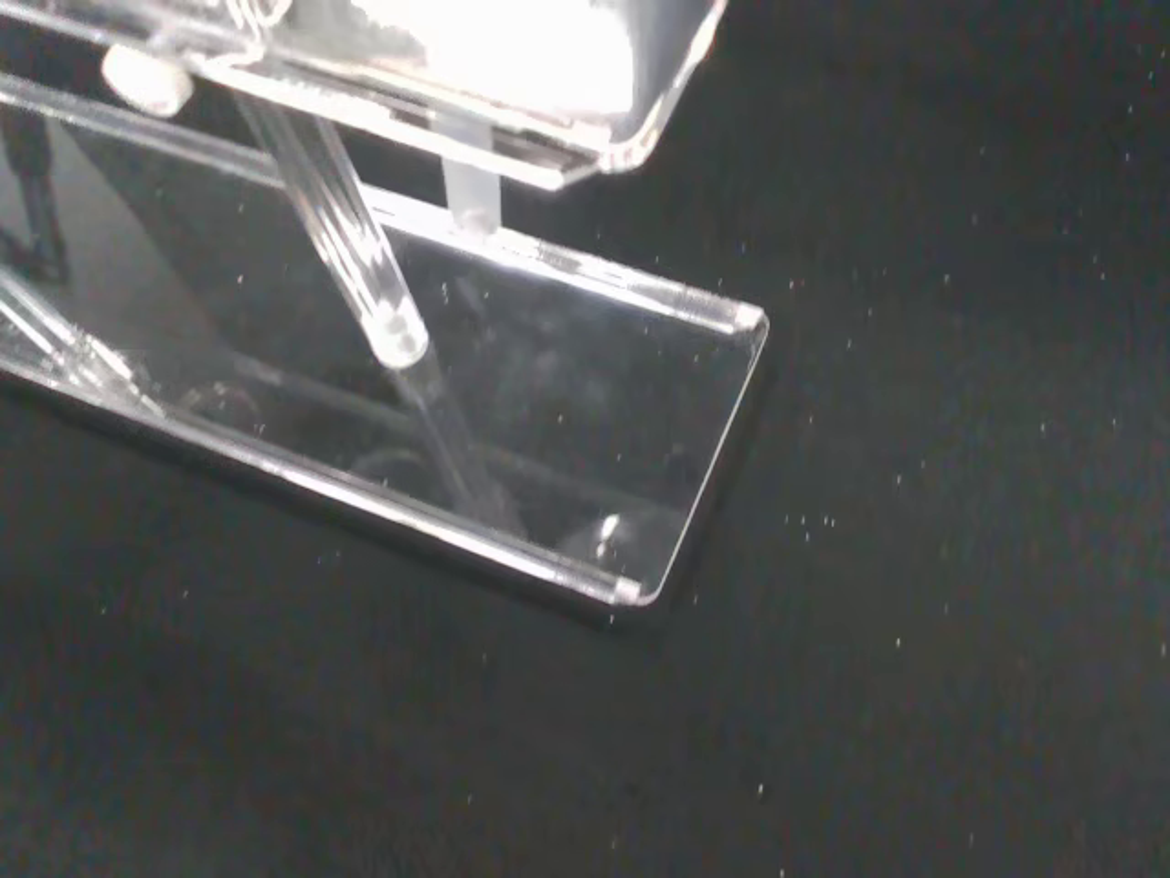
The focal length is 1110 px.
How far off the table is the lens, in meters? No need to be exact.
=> The camera is at 0.28 m.
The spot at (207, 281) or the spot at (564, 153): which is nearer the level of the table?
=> The spot at (207, 281) is lower.
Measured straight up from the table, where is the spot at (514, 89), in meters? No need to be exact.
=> Its height is 0.17 m.
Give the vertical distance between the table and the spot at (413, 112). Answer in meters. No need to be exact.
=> It's 0.17 m up.
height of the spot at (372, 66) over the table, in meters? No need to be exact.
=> Its height is 0.17 m.
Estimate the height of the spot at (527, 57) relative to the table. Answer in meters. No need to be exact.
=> It's 0.18 m up.
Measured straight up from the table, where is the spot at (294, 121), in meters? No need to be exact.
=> Its height is 0.11 m.
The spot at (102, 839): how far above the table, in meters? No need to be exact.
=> Its height is 0.00 m.
